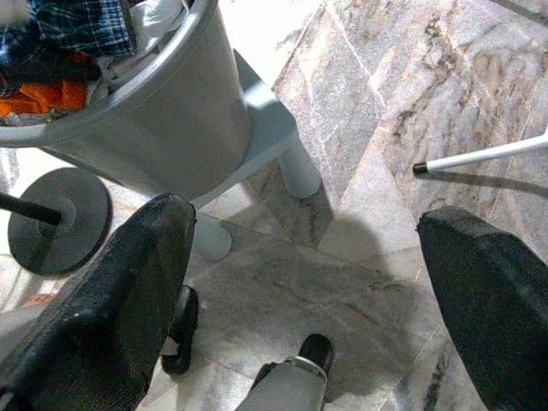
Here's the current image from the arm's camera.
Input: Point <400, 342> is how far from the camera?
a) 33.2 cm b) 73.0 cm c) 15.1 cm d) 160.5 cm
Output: b
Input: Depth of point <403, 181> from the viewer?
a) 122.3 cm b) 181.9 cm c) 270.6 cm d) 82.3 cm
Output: d
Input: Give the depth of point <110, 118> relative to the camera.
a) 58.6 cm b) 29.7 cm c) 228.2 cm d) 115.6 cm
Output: b
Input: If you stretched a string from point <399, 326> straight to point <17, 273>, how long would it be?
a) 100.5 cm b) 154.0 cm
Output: a
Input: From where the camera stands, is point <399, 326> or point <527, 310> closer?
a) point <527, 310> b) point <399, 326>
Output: a
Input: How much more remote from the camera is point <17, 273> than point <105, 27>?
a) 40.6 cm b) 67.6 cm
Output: b
